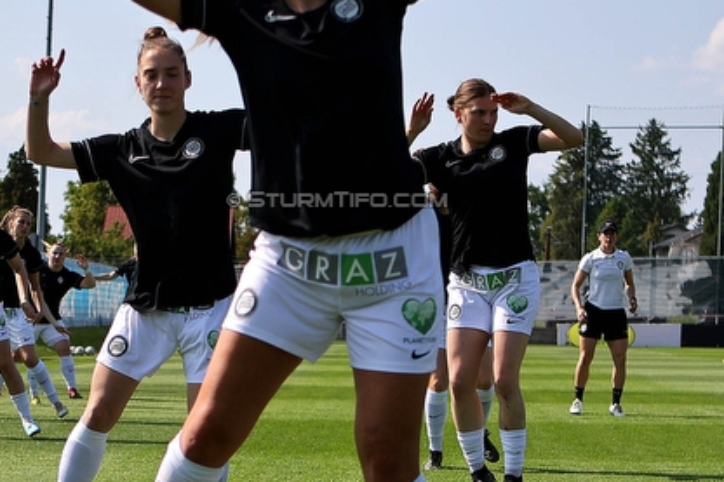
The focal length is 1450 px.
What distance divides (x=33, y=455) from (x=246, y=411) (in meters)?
7.06

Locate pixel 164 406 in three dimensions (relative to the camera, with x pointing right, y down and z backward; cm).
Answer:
(-218, 182, -1609)

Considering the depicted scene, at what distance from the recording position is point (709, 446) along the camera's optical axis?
39.9ft

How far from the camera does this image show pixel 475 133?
7.98 metres

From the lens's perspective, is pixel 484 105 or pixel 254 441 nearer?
pixel 484 105

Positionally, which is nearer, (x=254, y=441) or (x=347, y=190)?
(x=347, y=190)

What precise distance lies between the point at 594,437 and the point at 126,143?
7.73 metres

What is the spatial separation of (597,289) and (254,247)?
13.3 meters

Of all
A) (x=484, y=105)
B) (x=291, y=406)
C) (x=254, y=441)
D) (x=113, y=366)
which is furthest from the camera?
(x=291, y=406)

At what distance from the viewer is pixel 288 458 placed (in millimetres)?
10408

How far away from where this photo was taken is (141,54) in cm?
599

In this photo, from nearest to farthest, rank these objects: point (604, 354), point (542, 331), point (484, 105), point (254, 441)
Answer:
point (484, 105) → point (254, 441) → point (604, 354) → point (542, 331)

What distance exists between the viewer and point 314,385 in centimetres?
2103

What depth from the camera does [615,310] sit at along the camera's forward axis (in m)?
16.8

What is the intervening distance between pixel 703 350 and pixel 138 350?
36.7 m

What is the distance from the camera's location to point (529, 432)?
13369 millimetres

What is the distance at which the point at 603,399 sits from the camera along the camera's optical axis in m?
18.4

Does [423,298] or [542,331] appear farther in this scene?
[542,331]

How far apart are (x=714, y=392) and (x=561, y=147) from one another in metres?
13.4

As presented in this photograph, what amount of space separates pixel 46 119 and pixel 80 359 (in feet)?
81.8

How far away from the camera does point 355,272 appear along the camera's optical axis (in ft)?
12.5

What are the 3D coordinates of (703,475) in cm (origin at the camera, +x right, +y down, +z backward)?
(230, 158, -988)

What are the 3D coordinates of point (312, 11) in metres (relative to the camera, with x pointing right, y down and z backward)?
(-0.13, -0.60, -3.76)
